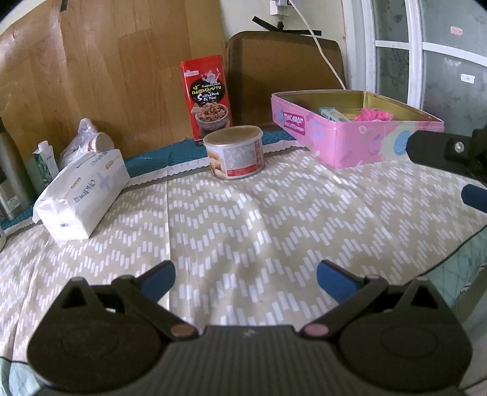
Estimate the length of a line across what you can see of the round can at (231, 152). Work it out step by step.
Physical size ~ 7.7 cm
Edges: (208, 156), (262, 149)
Size in the image = sqrt((262 - 208)**2 + (156 - 149)**2) = 54 px
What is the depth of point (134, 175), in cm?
38.1
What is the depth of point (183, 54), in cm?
44.4
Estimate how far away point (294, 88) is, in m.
0.552
